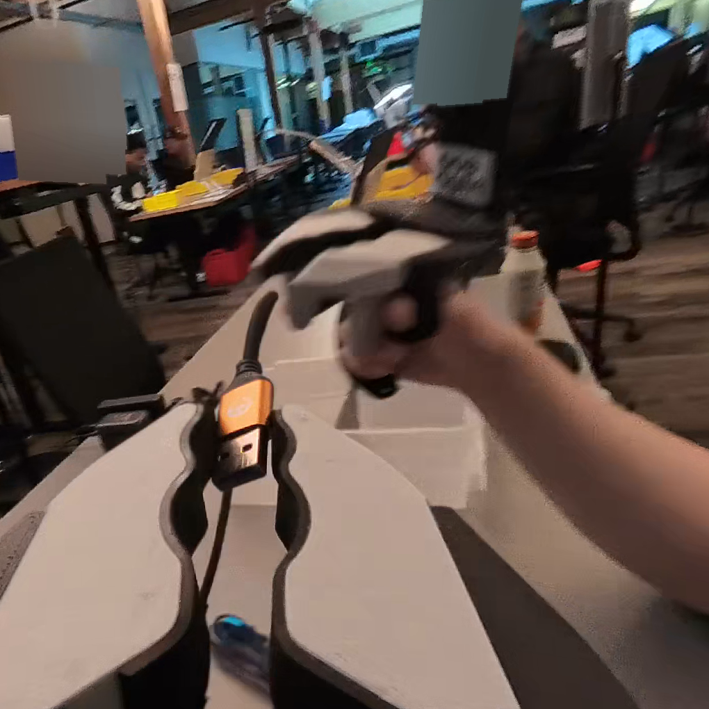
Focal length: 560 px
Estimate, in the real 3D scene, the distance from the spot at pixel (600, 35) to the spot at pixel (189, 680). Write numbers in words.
seven feet
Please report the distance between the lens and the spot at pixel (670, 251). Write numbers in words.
thirteen feet
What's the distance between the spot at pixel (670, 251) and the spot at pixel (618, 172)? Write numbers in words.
six feet
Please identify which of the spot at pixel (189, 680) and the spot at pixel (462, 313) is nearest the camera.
the spot at pixel (189, 680)
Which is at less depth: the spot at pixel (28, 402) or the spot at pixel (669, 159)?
the spot at pixel (28, 402)
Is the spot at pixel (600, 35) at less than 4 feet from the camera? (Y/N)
N
